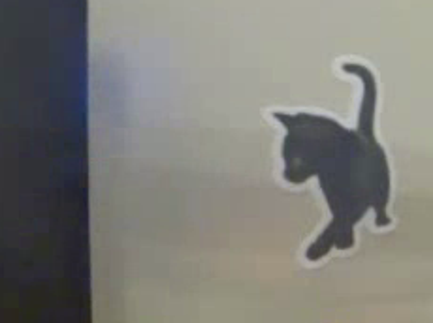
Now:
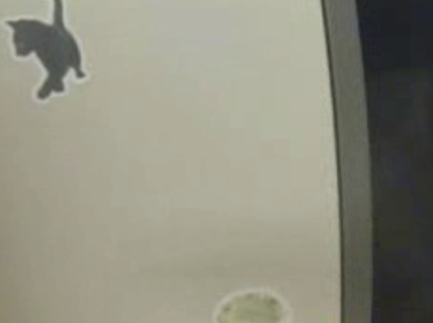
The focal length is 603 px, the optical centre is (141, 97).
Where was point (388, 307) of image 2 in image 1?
out of view
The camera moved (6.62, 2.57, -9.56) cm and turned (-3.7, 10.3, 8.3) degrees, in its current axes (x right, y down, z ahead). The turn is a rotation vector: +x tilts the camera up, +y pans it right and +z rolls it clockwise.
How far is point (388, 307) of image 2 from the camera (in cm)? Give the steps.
Match in image 1: out of view, so can't triangulate
Depth by eye ≈ 67.3 cm
